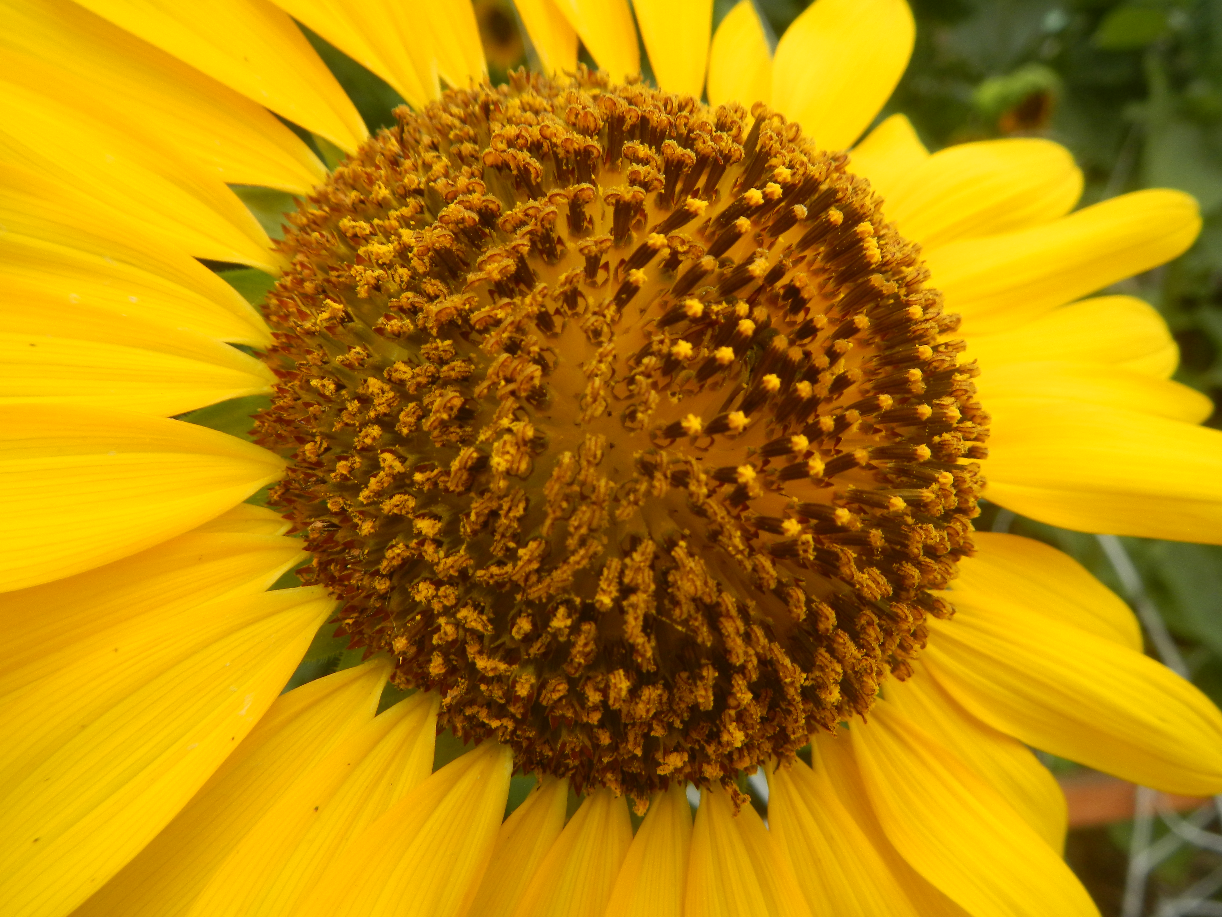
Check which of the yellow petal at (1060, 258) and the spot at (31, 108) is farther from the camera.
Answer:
yellow petal at (1060, 258)
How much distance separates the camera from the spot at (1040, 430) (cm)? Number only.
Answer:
16.9
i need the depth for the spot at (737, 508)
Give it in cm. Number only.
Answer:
13.2
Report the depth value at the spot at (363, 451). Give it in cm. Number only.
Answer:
13.3
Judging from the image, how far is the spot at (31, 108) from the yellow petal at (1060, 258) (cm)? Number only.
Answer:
14.0
